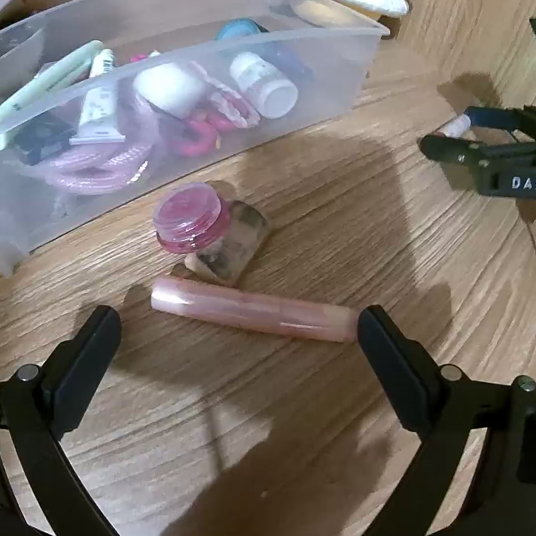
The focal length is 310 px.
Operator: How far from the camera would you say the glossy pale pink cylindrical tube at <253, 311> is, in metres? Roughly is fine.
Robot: 0.11 metres.
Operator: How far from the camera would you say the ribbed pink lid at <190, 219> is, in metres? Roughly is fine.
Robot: 0.13 metres.
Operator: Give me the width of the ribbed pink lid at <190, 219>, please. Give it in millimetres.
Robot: 33 millimetres.
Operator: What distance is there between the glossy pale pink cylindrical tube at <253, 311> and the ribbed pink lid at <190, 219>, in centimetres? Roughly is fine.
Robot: 5 centimetres.
